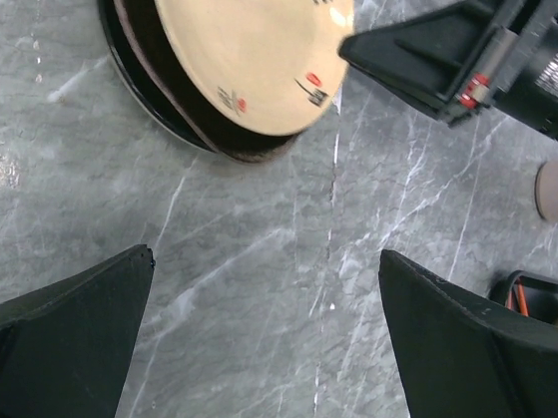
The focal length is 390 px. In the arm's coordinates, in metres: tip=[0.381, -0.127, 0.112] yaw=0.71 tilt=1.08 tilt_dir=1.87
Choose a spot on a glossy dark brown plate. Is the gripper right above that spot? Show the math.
Glossy dark brown plate: pixel (246, 147)
Spot straight below the gripper: (171, 247)
Gap right in the image ≈ 0.031 m
Gap up in the image ≈ 0.059 m
Image right, in the arm's axes = (cos(yaw), sin(yaw)) = (cos(0.71), sin(0.71)) = (0.758, 0.652)
Image up, in the arm's axes = (-sin(yaw), cos(yaw)) = (-0.652, 0.758)
Move = gap right × image right + gap up × image up = 0.031 × (0.758, 0.652) + 0.059 × (-0.652, 0.758) = (-0.015, 0.065) m
Goal = tip + move = (0.381, -0.127) + (-0.015, 0.065) = (0.366, -0.062) m
Length of the move = √((-0.015)² + 0.065²) = 0.067 m
Lined up (within 0.02 m)? 0.067 ≥ 0.02, so no
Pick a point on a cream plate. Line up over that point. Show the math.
Cream plate: pixel (255, 35)
Spot straight below the gripper: (171, 247)
Gap right in the image ≈ 0.036 m
Gap up in the image ≈ 0.128 m
Image right, in the arm's axes = (cos(yaw), sin(yaw)) = (cos(0.71), sin(0.71)) = (0.758, 0.652)
Image up, in the arm's axes = (-sin(yaw), cos(yaw)) = (-0.652, 0.758)
Move = gap right × image right + gap up × image up = 0.036 × (0.758, 0.652) + 0.128 × (-0.652, 0.758) = (-0.056, 0.120) m
Goal = tip + move = (0.381, -0.127) + (-0.056, 0.120) = (0.325, -0.007) m
Length of the move = √((-0.056)² + 0.120²) = 0.132 m
Lined up to begin with (within 0.02 m)? 0.132 ≥ 0.02, so no
